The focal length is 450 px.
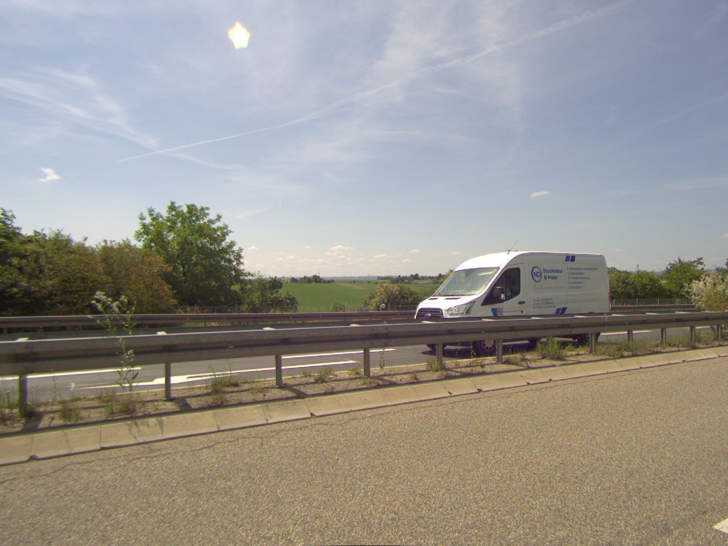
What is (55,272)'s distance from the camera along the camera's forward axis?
16.4 m

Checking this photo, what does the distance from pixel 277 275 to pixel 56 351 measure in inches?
1827

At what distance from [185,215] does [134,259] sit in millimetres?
14003

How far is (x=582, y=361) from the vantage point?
7.69m

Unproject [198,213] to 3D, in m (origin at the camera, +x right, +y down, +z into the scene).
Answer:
(-12.40, -4.29, 33.77)

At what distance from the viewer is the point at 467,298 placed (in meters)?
10.4

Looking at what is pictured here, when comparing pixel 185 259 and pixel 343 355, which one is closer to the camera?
pixel 343 355

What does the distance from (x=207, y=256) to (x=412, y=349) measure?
27863 mm

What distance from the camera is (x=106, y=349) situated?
457 cm

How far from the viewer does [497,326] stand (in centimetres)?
736

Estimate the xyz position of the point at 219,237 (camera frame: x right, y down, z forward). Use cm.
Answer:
(-1101, -258, 3431)

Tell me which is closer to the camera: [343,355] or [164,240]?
[343,355]

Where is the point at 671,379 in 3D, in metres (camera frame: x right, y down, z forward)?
(4.72, 1.57, 6.81)

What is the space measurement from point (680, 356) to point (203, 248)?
1130 inches

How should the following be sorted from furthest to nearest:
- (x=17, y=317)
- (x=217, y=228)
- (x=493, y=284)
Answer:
(x=217, y=228)
(x=17, y=317)
(x=493, y=284)

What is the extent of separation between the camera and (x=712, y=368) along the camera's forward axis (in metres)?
7.73

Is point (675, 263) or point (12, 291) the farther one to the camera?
point (675, 263)

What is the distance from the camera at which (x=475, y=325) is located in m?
7.20

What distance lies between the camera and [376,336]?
20.3 feet

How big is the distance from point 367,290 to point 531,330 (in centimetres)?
4573

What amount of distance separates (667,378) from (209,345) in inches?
263

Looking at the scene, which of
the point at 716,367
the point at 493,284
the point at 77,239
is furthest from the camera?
the point at 77,239

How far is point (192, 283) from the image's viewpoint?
30.9 m
